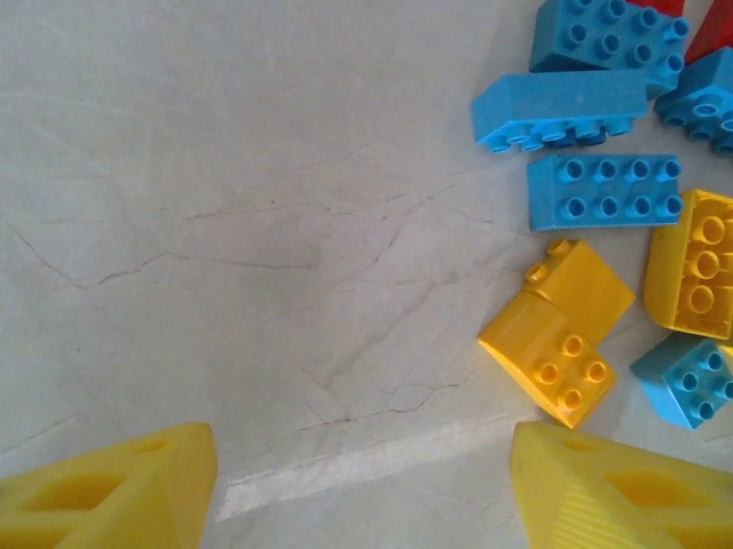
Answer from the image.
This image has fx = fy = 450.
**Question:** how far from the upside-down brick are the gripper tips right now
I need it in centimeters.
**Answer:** 18.9

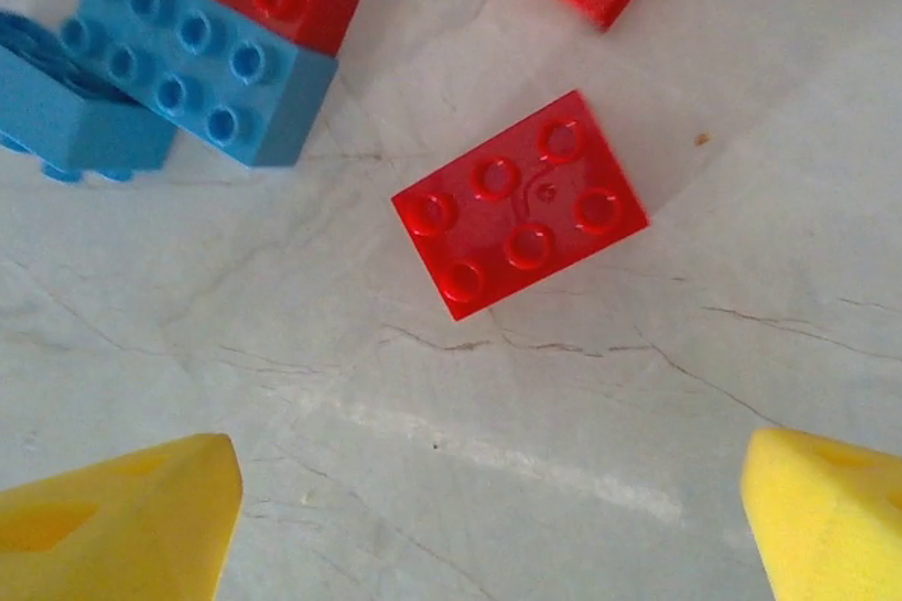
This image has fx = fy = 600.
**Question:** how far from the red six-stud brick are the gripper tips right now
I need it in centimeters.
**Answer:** 5.5

